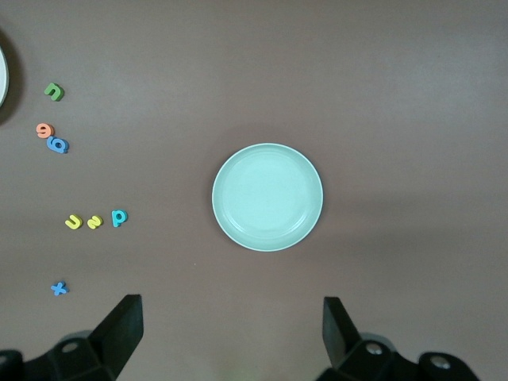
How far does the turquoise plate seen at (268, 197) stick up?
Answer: 1.8 cm
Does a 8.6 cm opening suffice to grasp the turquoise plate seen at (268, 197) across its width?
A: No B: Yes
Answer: A
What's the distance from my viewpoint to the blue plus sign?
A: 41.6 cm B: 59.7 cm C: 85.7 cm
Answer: B
